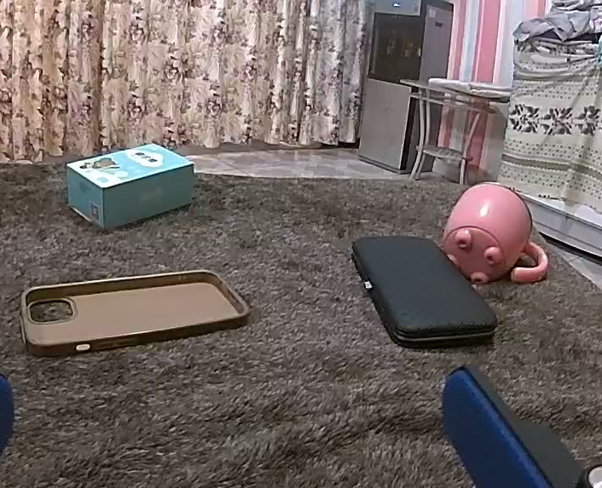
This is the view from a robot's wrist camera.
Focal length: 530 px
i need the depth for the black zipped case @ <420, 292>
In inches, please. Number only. 15.6
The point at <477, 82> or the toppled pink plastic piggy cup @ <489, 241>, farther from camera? point at <477, 82>
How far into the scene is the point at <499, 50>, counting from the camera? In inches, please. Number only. 104.3
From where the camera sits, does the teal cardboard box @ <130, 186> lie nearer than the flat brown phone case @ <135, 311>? No
